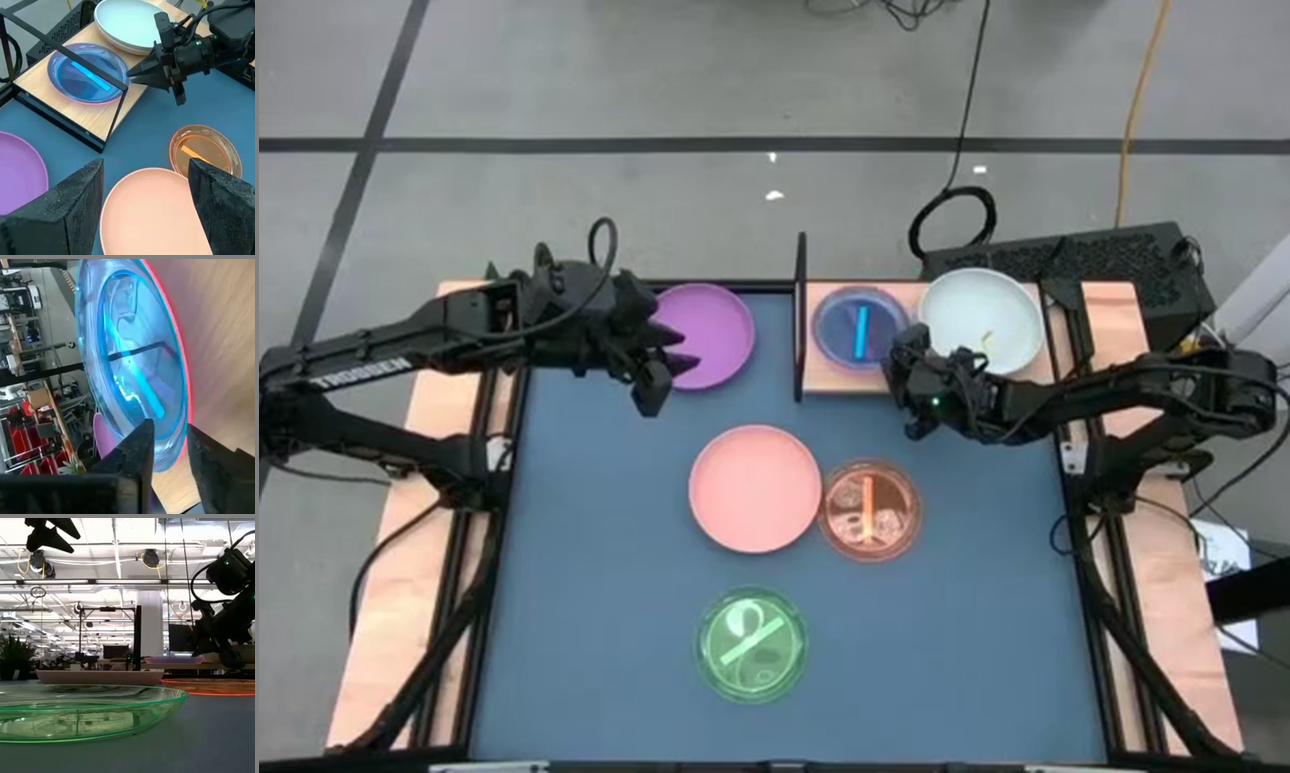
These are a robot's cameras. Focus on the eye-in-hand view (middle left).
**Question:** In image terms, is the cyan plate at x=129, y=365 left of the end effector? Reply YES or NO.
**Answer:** YES.

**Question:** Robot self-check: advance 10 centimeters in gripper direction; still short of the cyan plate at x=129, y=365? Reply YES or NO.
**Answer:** NO.

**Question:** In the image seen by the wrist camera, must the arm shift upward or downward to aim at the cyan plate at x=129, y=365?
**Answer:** Up.

